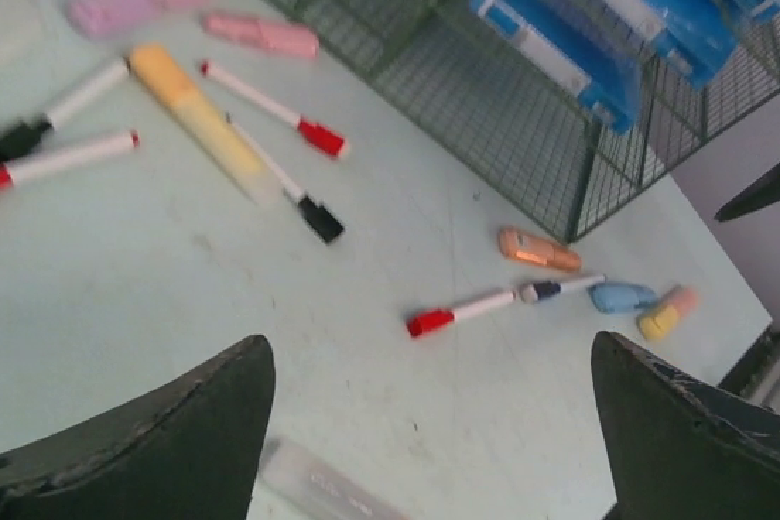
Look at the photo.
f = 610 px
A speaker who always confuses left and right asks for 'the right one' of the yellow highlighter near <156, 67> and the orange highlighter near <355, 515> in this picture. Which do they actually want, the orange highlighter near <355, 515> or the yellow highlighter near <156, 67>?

the yellow highlighter

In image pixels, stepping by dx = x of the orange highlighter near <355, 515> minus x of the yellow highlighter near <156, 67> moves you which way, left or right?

right

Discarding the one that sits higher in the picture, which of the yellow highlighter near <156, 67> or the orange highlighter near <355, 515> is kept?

the orange highlighter

